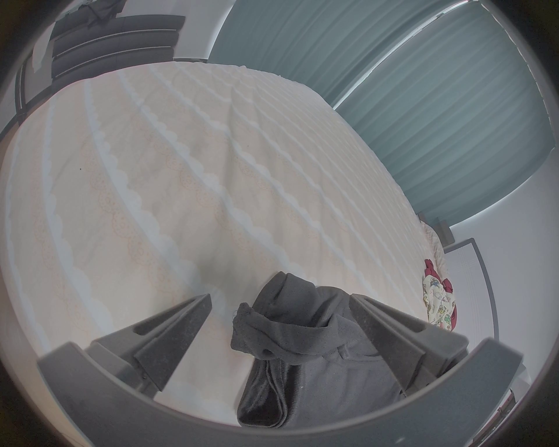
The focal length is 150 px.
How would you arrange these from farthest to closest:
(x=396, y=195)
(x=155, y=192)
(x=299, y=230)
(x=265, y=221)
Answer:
(x=396, y=195) → (x=299, y=230) → (x=265, y=221) → (x=155, y=192)

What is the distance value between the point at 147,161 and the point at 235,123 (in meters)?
0.16

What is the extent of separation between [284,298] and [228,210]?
10.1 cm

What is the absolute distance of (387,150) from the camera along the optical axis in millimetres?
1113

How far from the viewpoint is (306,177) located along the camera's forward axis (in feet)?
0.85

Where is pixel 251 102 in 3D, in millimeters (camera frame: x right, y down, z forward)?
(-63, -279, 288)

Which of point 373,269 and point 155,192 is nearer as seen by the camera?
point 155,192

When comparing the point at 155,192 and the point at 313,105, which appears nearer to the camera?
the point at 155,192

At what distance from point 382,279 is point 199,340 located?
33.0cm

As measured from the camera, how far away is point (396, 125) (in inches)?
37.02

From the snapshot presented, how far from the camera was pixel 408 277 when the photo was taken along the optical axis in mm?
369

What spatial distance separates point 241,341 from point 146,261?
0.10 meters

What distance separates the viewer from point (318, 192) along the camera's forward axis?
0.26 m

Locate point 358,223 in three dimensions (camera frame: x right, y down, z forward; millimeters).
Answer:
(168, -1, 298)

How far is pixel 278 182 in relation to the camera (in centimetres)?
21.3

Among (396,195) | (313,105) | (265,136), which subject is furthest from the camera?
(396,195)

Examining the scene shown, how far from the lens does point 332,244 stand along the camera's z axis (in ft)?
0.72

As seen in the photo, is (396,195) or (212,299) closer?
(212,299)

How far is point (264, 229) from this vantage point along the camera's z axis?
16.7cm

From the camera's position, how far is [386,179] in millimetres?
739

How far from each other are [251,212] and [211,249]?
61 mm

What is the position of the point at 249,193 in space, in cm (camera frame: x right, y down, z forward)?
(-3.5, -3.6, 17.7)

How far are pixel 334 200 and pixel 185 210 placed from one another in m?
0.25
